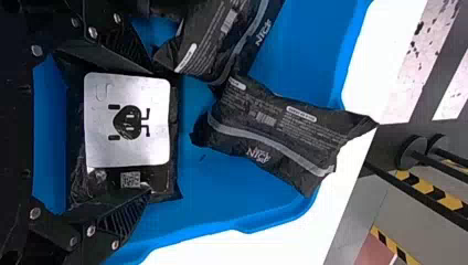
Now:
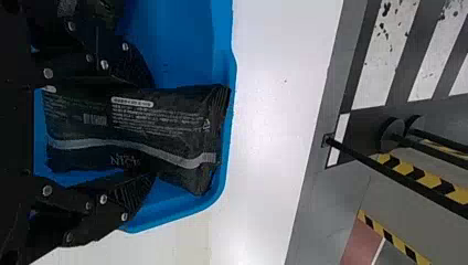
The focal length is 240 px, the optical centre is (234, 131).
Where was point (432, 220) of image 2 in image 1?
[450, 242]
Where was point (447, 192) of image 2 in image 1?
out of view
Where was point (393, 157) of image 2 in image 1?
[412, 174]
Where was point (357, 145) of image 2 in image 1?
[376, 159]
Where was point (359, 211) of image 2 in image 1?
[372, 226]
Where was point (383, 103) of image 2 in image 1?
[407, 120]
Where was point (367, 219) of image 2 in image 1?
[380, 234]
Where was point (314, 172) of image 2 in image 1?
hidden
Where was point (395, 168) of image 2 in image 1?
[415, 186]
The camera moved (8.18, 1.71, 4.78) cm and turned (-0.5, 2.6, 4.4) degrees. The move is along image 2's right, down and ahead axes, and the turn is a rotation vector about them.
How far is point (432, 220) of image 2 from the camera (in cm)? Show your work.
Same point in image 1: (450, 242)
Lens distortion: small
Without the rotation = (450, 242) rotated by (0.5, -2.6, -4.4) degrees = (438, 219)
Shift in x = 438 - 432 = 6 px, too small to triangulate
Depth by eye ≈ 179.3 cm
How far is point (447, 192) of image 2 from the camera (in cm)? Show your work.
Same point in image 1: out of view, so can't triangulate
Depth by eye ≈ 169.6 cm
